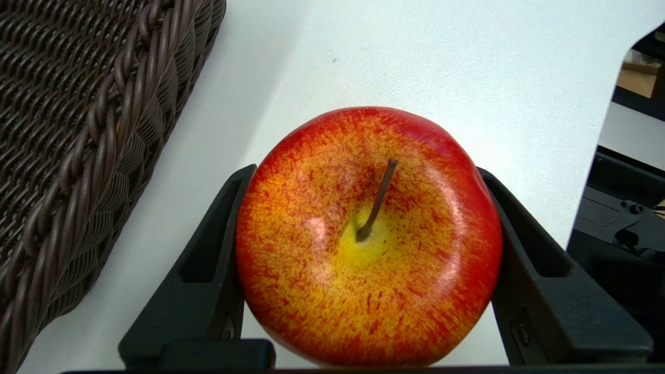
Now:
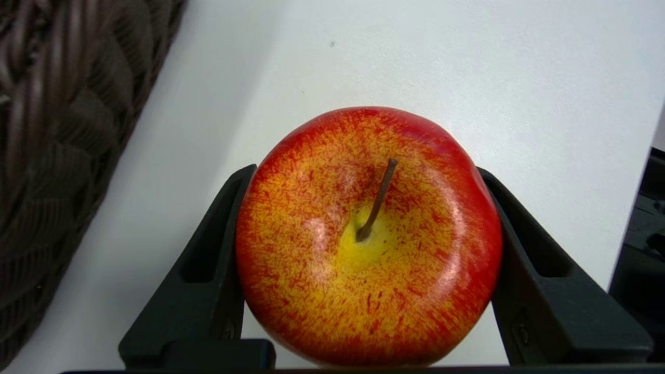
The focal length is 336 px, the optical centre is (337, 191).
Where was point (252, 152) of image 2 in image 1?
[269, 146]
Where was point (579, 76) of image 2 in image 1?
[539, 87]
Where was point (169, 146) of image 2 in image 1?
[202, 141]
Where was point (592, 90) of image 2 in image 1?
[550, 98]
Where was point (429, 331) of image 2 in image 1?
on the gripper
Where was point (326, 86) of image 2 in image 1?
[330, 94]
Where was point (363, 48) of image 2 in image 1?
[361, 63]
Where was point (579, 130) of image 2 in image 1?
[540, 131]
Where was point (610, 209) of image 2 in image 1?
[566, 195]
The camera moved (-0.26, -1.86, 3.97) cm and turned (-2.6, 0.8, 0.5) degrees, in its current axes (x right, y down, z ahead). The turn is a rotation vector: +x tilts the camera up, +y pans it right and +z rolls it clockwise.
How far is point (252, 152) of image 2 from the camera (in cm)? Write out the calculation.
Same point in image 1: (269, 146)
Lens distortion: small
Corrected for the turn = (269, 146) rotated by (2.6, -0.8, -0.5) degrees = (263, 131)
Parallax in y = 131 - 152 = -21 px
Pixels from centre = 131 - 191 = -60 px
Depth = (focal length * move down - pixels from centre * move ahead) / parallax = (336 * (-1.86) - (-60) * 3.97) / (-21) = (-624.96 - (-238.2)) / (-21) = -386.76 / (-21) = 18.4 cm
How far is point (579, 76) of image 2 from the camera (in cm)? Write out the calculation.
Same point in image 1: (539, 87)
Lens distortion: small
Corrected for the turn = (539, 87) rotated by (2.6, -0.8, -0.5) degrees = (535, 69)
Parallax in x = 535 - 579 = -44 px
Pixels from centre = 535 - 337 = 198 px
Depth = (focal length * move right - pixels from centre * move ahead) / parallax = (336 * (-0.26) - 198 * 3.97) / (-44) = (-87.36 - 786.06) / (-44) = -873.42 / (-44) = 19.9 cm
